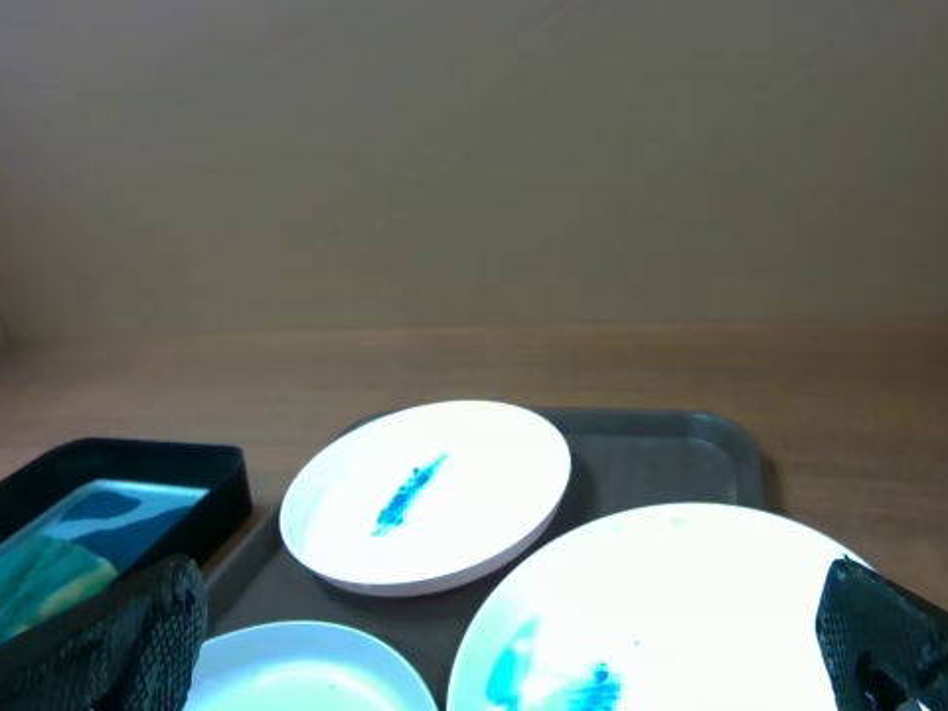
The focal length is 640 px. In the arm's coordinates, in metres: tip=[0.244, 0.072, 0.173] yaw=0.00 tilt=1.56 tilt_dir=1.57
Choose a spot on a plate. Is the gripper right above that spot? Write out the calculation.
Plate: pixel (423, 500)
Spot straight below the gripper: below the image
Gap right in the image ≈ -0.088 m
Gap up in the image ≈ 0.263 m
Image right, in the arm's axes = (cos(yaw), sin(yaw)) = (cos(0.00), sin(0.00)) = (1.000, 0.000)
Image up, in the arm's axes = (-sin(yaw), cos(yaw)) = (0.000, 1.000)
Move = gap right * image right + gap up * image up = -0.088 * (1.000, 0.000) + 0.263 * (0.000, 1.000) = (-0.088, 0.263) m
Target = tip + move = (0.244, 0.072) + (-0.088, 0.263) = (0.156, 0.335) m
Length of the move = sqrt((-0.088)^2 + 0.263^2) = 0.277 m
Lined up (within 0.02 m)? 0.277 >= 0.02, so no
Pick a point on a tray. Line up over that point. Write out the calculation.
Tray: pixel (656, 457)
Spot straight below the gripper: below the image
Gap right in the image ≈ 0.067 m
Gap up in the image ≈ 0.284 m
Image right, in the arm's axes = (cos(yaw), sin(yaw)) = (cos(0.00), sin(0.00)) = (1.000, 0.000)
Image up, in the arm's axes = (-sin(yaw), cos(yaw)) = (0.000, 1.000)
Move = gap right * image right + gap up * image up = 0.067 * (1.000, 0.000) + 0.284 * (0.000, 1.000) = (0.067, 0.284) m
Target = tip + move = (0.244, 0.072) + (0.067, 0.284) = (0.311, 0.356) m
Length of the move = sqrt(0.067^2 + 0.284^2) = 0.292 m
Lined up to begin with (within 0.02 m)? 0.292 >= 0.02, so no
